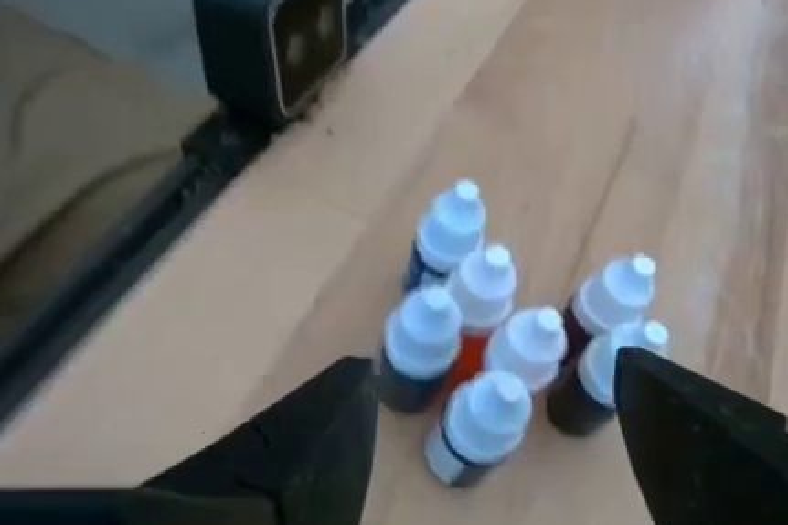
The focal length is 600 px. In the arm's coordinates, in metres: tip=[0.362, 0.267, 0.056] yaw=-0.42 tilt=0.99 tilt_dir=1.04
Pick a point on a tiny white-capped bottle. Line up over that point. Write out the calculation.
Tiny white-capped bottle: pixel (578, 405)
Spot straight below the gripper: (474, 413)
Error right in the picture ≈ 0.032 m
Error up in the picture ≈ 0.013 m
Picture right, in the arm's axes = (cos(yaw), sin(yaw)) = (cos(-0.42), sin(-0.42)) = (0.913, -0.408)
Picture up, in the arm's axes = (-sin(yaw), cos(yaw)) = (0.408, 0.913)
Move = error right · picture right + error up · picture up = 0.032 · (0.913, -0.408) + 0.013 · (0.408, 0.913) = (0.035, -0.001) m
New position = tip + move = (0.362, 0.267) + (0.035, -0.001) = (0.397, 0.266) m
Length of the move = √(0.035² + (-0.001)²) = 0.035 m
Already lined up (within 0.02 m)? 0.035 ≥ 0.02, so no
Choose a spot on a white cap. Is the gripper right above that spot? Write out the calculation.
White cap: pixel (525, 344)
Spot straight below the gripper: (474, 413)
Error right in the picture ≈ 0.011 m
Error up in the picture ≈ 0.016 m
Picture right, in the arm's axes = (cos(yaw), sin(yaw)) = (cos(-0.42), sin(-0.42)) = (0.913, -0.408)
Picture up, in the arm's axes = (-sin(yaw), cos(yaw)) = (0.408, 0.913)
Move = error right · picture right + error up · picture up = 0.011 · (0.913, -0.408) + 0.016 · (0.408, 0.913) = (0.017, 0.010) m
New position = tip + move = (0.362, 0.267) + (0.017, 0.010) = (0.379, 0.277) m
Length of the move = √(0.017² + 0.010²) = 0.01972 m
Lined up (within 0.02 m)? 0.01972 < 0.02, so yes
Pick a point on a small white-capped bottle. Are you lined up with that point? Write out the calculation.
Small white-capped bottle: pixel (611, 300)
Spot straight below the gripper: (474, 413)
Error right in the picture ≈ 0.036 m
Error up in the picture ≈ 0.032 m
Picture right, in the arm's axes = (cos(yaw), sin(yaw)) = (cos(-0.42), sin(-0.42)) = (0.913, -0.408)
Picture up, in the arm's axes = (-sin(yaw), cos(yaw)) = (0.408, 0.913)
Move = error right · picture right + error up · picture up = 0.036 · (0.913, -0.408) + 0.032 · (0.408, 0.913) = (0.046, 0.015) m
New position = tip + move = (0.362, 0.267) + (0.046, 0.015) = (0.408, 0.282) m
Length of the move = √(0.046² + 0.015²) = 0.048 m
Lined up (within 0.02 m)? 0.048 ≥ 0.02, so no
